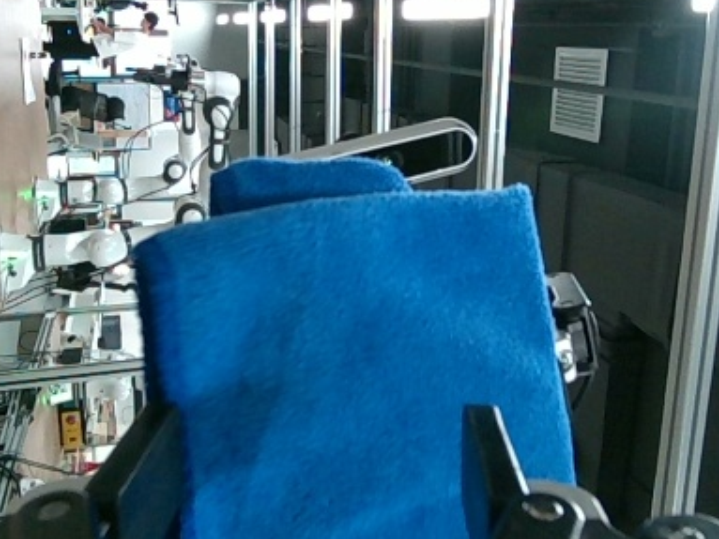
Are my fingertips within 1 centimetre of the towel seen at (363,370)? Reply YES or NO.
NO
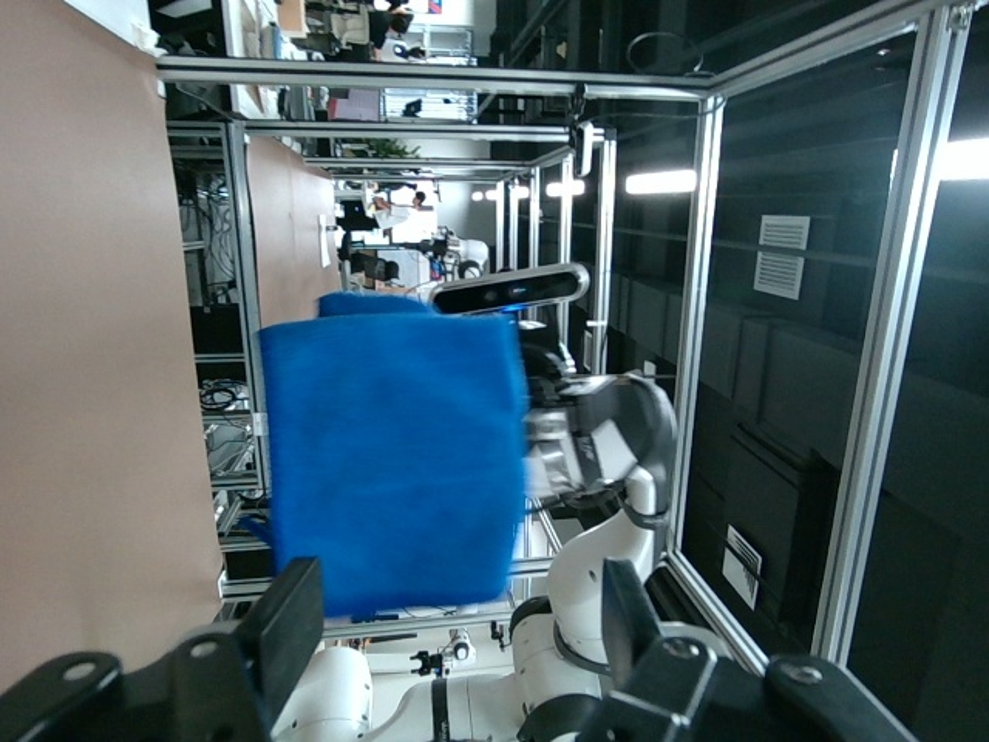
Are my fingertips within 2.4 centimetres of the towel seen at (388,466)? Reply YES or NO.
NO
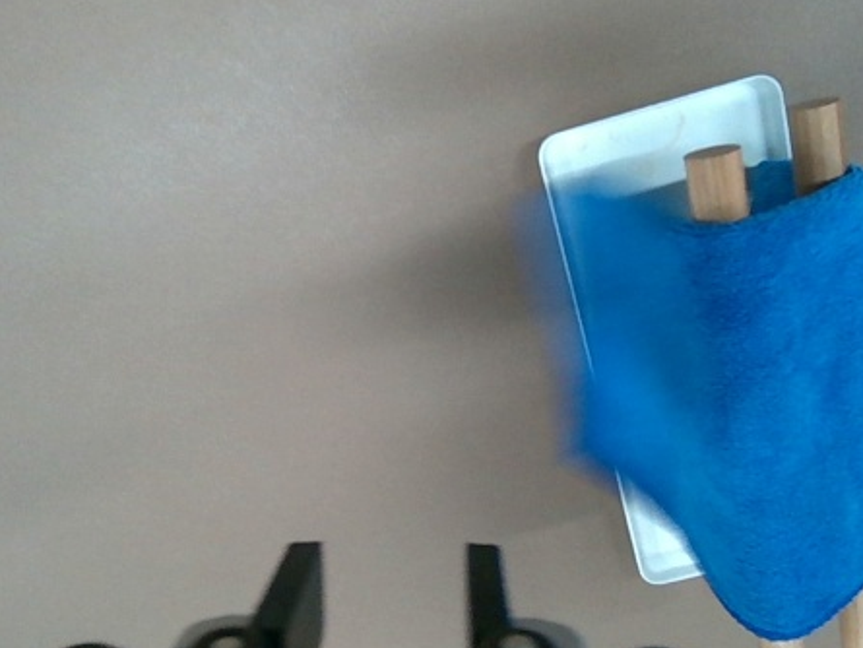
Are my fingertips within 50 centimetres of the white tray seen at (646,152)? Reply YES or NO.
YES
